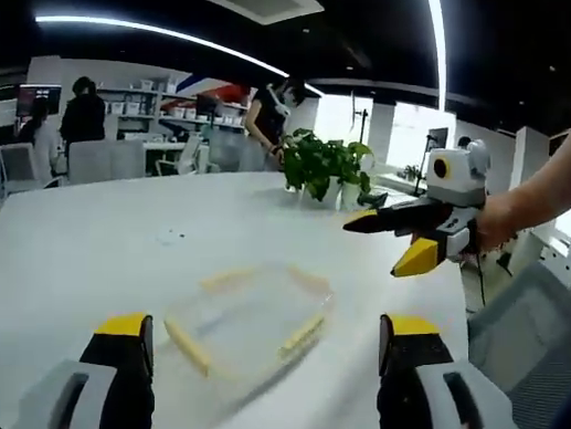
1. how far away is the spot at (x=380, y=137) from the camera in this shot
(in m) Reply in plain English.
Looking through the camera, the spot at (x=380, y=137) is about 5.213m away.
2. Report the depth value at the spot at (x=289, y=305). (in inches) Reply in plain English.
From the lens, the spot at (x=289, y=305) is about 12.9in away.
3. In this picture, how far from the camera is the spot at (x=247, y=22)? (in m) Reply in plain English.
In this image, the depth of the spot at (x=247, y=22) is roughly 2.712m.
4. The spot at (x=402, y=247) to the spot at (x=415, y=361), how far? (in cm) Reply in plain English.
The real-world distance between the spot at (x=402, y=247) and the spot at (x=415, y=361) is approximately 63.8cm.
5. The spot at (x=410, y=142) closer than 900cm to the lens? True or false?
True.
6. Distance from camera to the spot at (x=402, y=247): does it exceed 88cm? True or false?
False.
